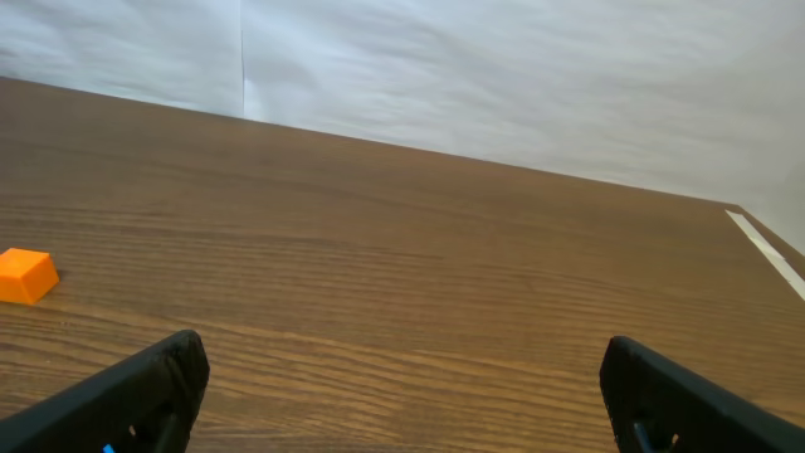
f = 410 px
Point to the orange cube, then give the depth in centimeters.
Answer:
(25, 276), 27.3 centimeters
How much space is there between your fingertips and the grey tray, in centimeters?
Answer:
I can't spot any grey tray.
